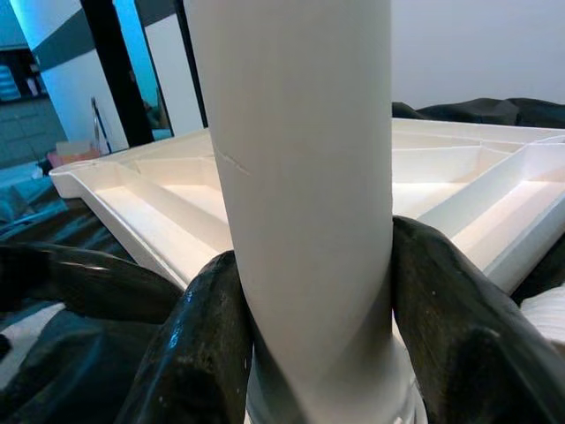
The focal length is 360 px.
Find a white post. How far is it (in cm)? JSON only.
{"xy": [295, 71], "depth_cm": 5.9}
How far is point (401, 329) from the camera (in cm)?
7.7
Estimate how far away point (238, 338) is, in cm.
7.2
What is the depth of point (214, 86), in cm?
6.5
